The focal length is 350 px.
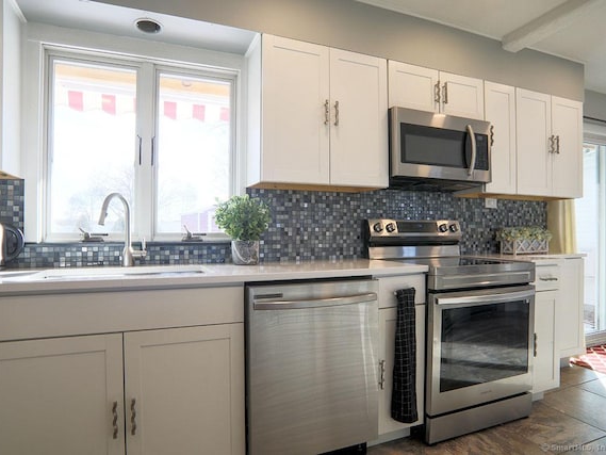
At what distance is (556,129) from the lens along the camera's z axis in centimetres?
280

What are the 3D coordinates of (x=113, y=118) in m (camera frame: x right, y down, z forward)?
(-1.11, -0.63, 2.02)

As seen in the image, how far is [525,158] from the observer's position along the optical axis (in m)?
2.68

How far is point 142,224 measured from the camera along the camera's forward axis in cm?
204

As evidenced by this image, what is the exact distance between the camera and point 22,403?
1227 mm

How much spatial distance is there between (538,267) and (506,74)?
4.80 feet

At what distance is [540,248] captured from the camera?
9.45 feet

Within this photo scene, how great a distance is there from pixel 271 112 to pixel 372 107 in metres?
0.65

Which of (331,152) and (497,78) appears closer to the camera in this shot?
(331,152)

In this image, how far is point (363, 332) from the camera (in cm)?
170

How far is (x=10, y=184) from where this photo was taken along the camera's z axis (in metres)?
1.77

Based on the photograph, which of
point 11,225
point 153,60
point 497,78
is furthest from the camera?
point 497,78

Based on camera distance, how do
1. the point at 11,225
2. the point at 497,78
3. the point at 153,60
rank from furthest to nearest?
the point at 497,78
the point at 153,60
the point at 11,225

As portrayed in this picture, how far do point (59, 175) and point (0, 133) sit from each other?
0.39 metres

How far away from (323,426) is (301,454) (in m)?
0.15

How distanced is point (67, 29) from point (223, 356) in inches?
75.2

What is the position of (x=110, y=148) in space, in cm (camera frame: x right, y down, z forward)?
(-112, -46, 201)

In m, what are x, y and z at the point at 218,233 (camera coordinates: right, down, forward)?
(-0.54, 0.04, 2.21)

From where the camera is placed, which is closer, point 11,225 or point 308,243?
point 11,225

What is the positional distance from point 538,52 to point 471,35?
0.71 meters

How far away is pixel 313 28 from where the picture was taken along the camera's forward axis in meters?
2.03

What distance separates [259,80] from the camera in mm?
1951

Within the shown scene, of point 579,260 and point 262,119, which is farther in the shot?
point 579,260
